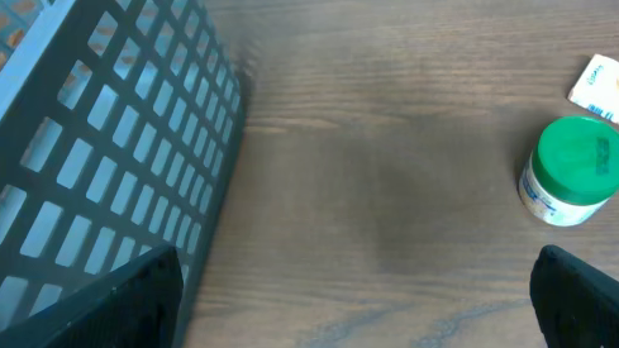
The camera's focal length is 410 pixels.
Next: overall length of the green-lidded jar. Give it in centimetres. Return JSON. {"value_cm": 9.5}
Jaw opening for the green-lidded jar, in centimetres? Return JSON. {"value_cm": 6.3}
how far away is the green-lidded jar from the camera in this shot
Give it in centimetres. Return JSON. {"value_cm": 30.4}
